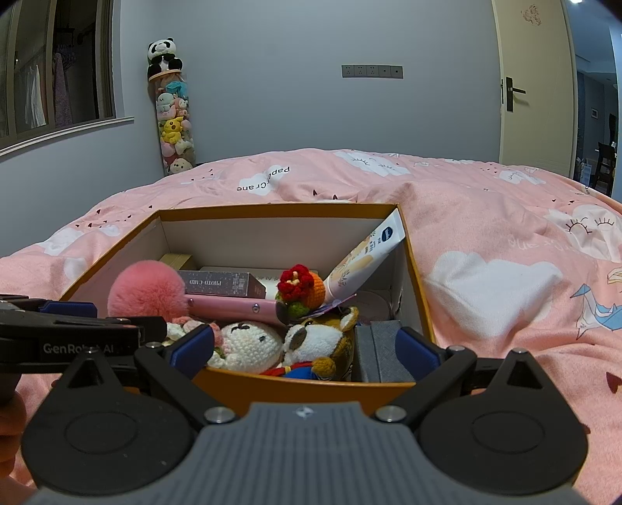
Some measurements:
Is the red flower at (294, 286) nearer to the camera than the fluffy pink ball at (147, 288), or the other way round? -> The fluffy pink ball.
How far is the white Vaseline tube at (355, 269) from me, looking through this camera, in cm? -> 27.9cm.
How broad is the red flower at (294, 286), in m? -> 0.033m.
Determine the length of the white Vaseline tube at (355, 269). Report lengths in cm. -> 10.6cm.
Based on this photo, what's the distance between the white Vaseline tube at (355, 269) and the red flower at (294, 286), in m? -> 0.062m.
